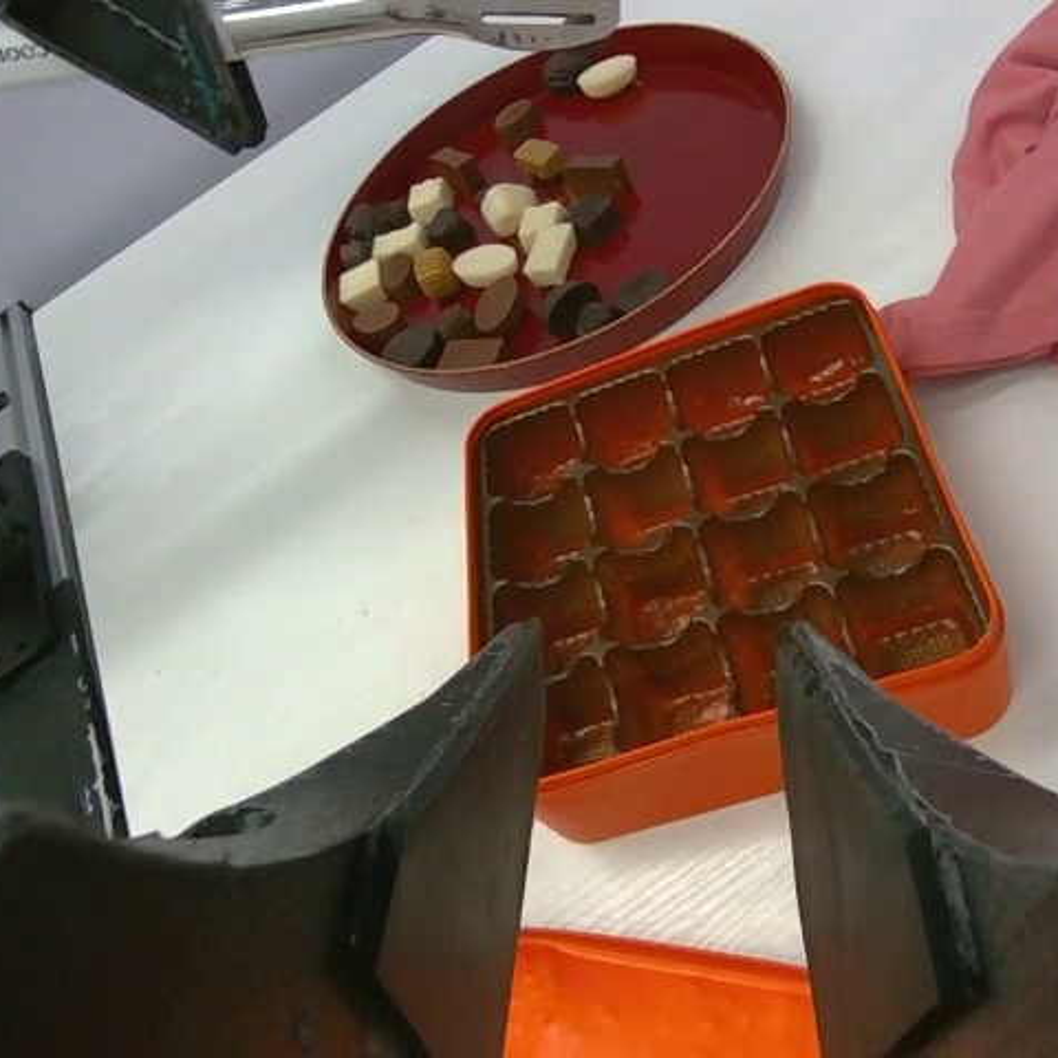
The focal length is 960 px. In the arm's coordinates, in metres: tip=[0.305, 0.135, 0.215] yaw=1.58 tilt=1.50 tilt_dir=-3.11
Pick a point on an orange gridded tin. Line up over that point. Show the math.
Orange gridded tin: at (708, 494)
Spot straight below the gripper: (856, 927)
Offset right in the image ≈ -0.038 m
Offset up in the image ≈ 0.162 m
Image right, in the arm's axes = (cos(yaw), sin(yaw)) = (cos(1.58), sin(1.58)) = (-0.009, 1.000)
Image up, in the arm's axes = (-sin(yaw), cos(yaw)) = (-1.000, -0.009)
Move = offset right · image right + offset up · image up = -0.038 · (-0.009, 1.000) + 0.162 · (-1.000, -0.009) = (-0.162, -0.039) m
New position = tip + move = (0.305, 0.135) + (-0.162, -0.039) = (0.143, 0.096) m
Distance to move = √((-0.162)² + (-0.039)²) = 0.167 m
Lined up before the move (within 0.02 m)? 0.167 ≥ 0.02, so no
